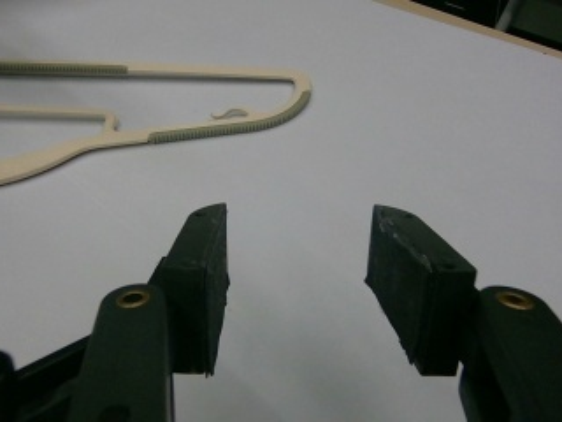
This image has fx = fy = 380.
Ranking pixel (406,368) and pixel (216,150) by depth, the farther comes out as pixel (216,150).
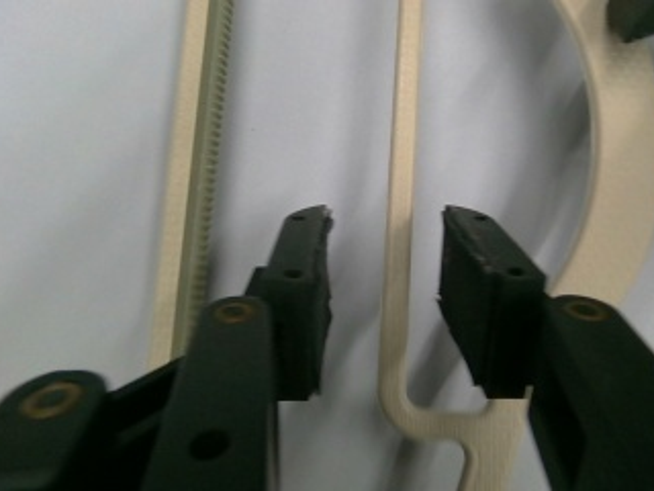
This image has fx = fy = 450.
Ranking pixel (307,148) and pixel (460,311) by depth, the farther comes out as pixel (307,148).
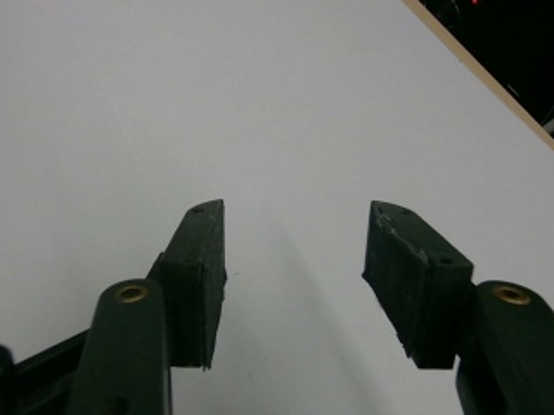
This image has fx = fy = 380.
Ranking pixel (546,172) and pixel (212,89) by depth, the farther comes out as pixel (546,172).
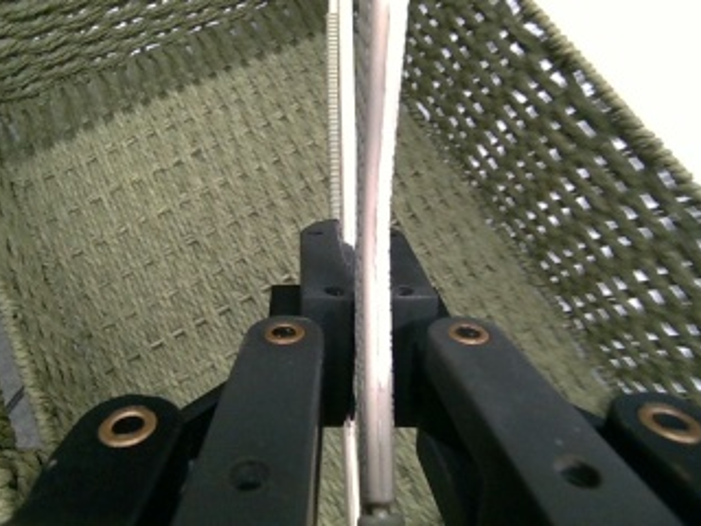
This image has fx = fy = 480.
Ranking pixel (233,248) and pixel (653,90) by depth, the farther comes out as pixel (653,90).
